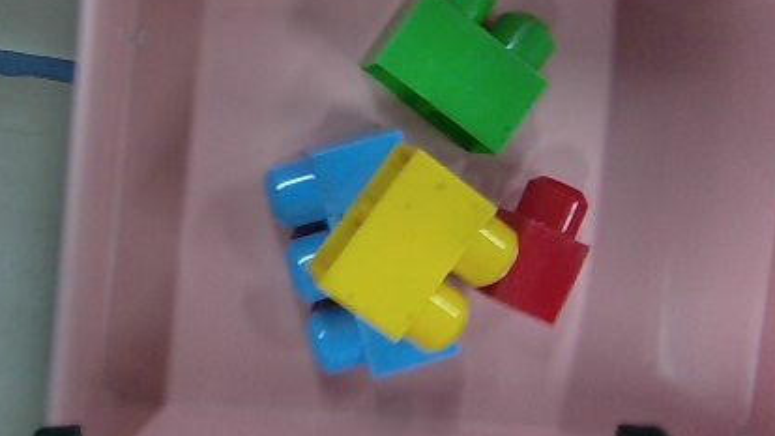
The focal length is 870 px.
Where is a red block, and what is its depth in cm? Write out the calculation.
Pixel: (547, 218)
Opposite edges: (512, 305), (563, 184)
Size in the image = √((563 - 512)² + (305 - 184)²) = 131 px
Real size ≈ 5.5 cm
Distance from the camera = focal length · real size / size in the image = 870 · 5.5 / 131 = 36.5 cm
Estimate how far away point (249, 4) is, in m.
0.371
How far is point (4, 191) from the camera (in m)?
0.362
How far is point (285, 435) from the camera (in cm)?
36.0
